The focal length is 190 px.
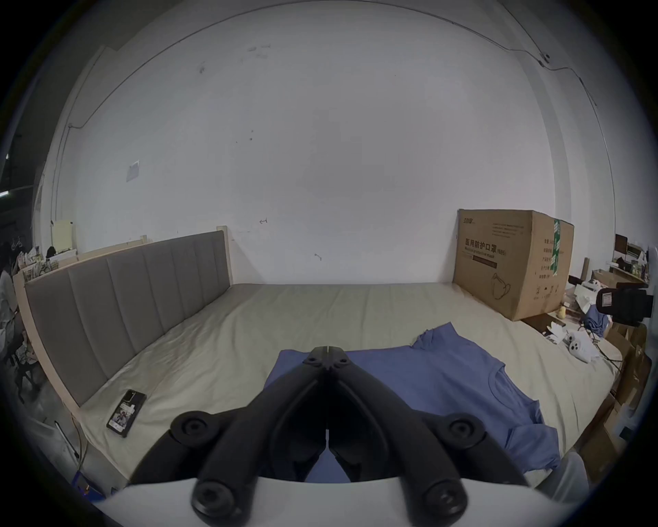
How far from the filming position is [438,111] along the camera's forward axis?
2.956ft

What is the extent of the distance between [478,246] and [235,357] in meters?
1.256

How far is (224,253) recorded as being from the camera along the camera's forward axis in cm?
110.6

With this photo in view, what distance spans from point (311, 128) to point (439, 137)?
2.701ft

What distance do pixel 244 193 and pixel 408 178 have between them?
1012mm

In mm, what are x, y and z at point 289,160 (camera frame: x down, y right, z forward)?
(-622, -238, 1041)

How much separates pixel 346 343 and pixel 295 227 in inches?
30.33

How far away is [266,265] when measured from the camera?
119.4cm

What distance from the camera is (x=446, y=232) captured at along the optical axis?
111.4 centimetres

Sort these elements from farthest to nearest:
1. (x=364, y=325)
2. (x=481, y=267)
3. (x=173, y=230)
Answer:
(x=173, y=230) > (x=481, y=267) > (x=364, y=325)

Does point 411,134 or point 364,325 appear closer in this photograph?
point 364,325

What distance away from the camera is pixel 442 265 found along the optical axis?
116.3 cm

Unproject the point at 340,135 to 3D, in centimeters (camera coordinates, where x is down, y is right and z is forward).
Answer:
(-76.5, 6.8, 99.6)

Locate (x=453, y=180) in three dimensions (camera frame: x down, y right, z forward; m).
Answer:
(-0.547, 0.808, 1.026)

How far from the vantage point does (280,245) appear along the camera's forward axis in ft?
3.820

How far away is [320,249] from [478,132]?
143.2cm

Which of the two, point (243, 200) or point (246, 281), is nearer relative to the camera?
point (243, 200)

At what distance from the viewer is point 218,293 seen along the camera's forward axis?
100.3 centimetres

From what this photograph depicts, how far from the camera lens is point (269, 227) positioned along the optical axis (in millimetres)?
1141

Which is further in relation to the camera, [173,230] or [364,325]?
[173,230]

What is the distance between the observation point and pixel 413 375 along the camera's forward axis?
0.426 m

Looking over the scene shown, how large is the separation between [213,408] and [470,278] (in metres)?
1.317

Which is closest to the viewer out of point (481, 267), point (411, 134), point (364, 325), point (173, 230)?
point (364, 325)
